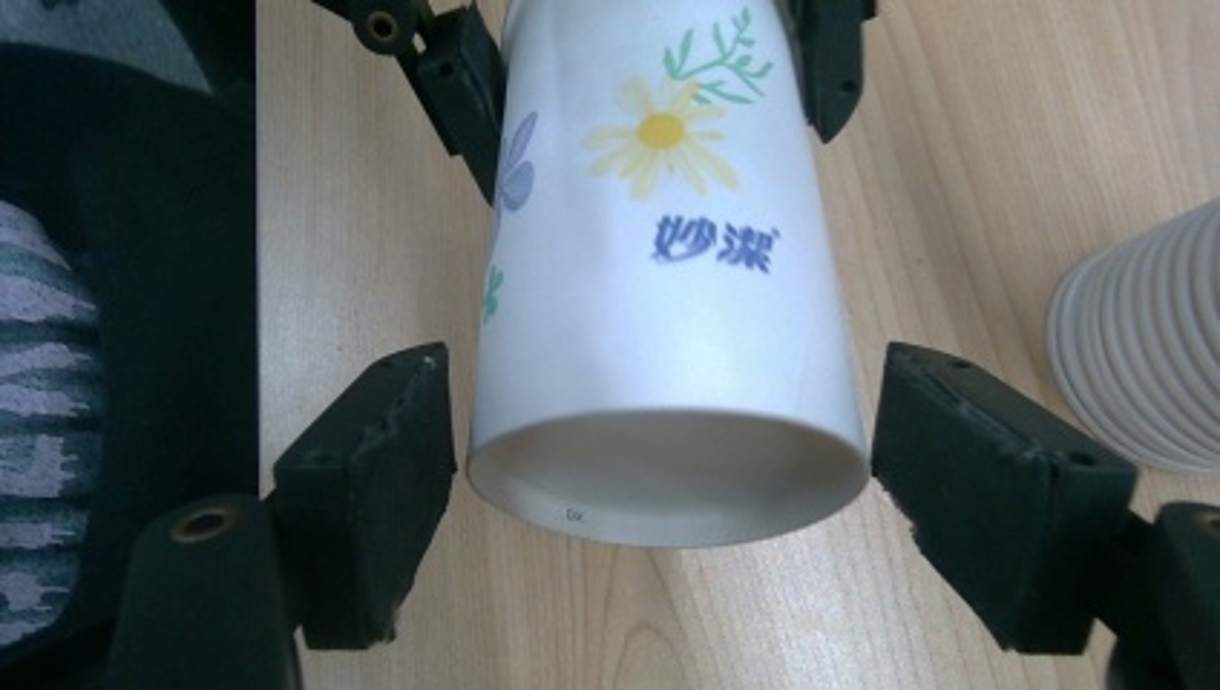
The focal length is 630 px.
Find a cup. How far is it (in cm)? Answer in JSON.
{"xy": [663, 288], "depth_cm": 8.7}
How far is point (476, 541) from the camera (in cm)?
17.2
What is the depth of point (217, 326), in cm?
22.2
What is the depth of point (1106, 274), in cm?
18.0
